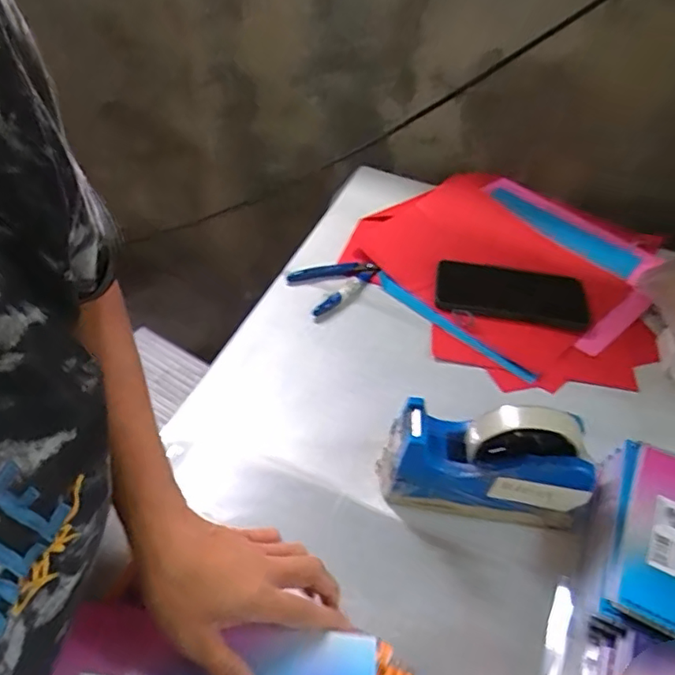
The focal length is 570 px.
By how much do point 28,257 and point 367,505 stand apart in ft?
1.170

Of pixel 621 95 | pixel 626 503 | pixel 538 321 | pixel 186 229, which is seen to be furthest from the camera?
pixel 186 229

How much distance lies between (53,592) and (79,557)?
0.018 metres

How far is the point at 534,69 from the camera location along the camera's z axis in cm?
77.4

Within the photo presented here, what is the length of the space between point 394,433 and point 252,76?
723mm

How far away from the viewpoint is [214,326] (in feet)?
4.236

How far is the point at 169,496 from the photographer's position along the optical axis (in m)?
0.351

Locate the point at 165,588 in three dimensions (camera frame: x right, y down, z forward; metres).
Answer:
(-0.101, 0.147, 0.327)

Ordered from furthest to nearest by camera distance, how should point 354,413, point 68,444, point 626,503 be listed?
point 354,413 > point 626,503 > point 68,444

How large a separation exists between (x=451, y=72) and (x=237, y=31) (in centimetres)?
35.0

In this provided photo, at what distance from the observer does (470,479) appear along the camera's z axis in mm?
456

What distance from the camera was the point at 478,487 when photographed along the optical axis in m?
0.464

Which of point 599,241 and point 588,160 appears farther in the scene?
point 588,160

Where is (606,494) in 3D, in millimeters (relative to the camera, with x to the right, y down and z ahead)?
(225, 132, 485)

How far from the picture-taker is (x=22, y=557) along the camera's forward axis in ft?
0.773

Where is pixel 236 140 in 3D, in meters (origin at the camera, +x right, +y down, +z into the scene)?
(-0.192, -0.371, 1.061)

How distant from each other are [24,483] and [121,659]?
0.596 feet

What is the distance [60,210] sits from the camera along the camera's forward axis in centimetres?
20.5

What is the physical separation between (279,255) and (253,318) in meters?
0.565

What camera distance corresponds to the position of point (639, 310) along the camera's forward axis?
26.45 inches

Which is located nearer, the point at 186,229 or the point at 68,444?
the point at 68,444

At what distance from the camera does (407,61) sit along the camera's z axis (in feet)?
2.613

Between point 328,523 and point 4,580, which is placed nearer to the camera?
point 4,580
